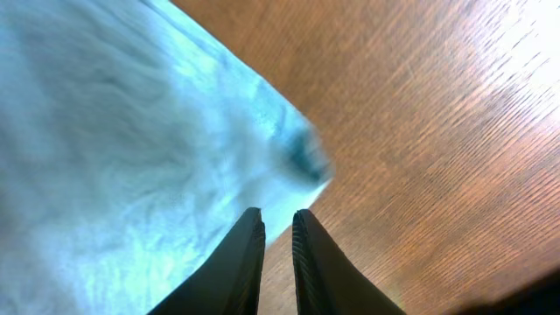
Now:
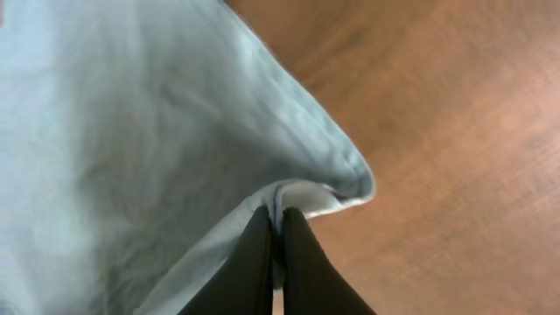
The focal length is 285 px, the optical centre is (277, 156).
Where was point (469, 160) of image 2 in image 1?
[301, 12]
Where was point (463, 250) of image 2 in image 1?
[321, 115]
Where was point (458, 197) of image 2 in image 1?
[302, 58]
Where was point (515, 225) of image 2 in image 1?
[358, 73]
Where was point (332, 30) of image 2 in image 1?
out of view
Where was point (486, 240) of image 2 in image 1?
[338, 97]
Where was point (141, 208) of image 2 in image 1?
out of view
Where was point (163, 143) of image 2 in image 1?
out of view
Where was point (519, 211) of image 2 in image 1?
[358, 57]
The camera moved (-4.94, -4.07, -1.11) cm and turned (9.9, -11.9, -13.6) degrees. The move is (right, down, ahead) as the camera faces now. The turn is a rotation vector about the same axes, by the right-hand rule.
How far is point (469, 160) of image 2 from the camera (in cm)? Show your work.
Match in image 1: (301, 12)
Lens distortion: small
Without the rotation = (301, 12) rotated by (-9.9, 11.9, 13.6) degrees = (386, 80)
Disparity in x = 386 − 469 = -83 px
Pixels from centre = 386 − 277 = 109 px
Depth = (focal length × move right − pixels from centre × move ahead) / disparity = (285 × (-4.94) − 109 × (-1.11)) / (-83) = (-1407.9 − (-120.99)) / (-83) = -1286.91 / (-83) = 15.5 cm
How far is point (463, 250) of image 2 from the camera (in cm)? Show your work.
Match in image 1: (321, 115)
Lens distortion: small
Without the rotation = (321, 115) rotated by (-9.9, 11.9, 13.6) degrees = (387, 183)
Disparity in x = 387 − 463 = -76 px
Pixels from centre = 387 − 277 = 110 px
Depth = (focal length × move right − pixels from centre × move ahead) / disparity = (285 × (-4.94) − 110 × (-1.11)) / (-76) = (-1407.9 − (-122.1)) / (-76) = -1285.8 / (-76) = 16.9 cm
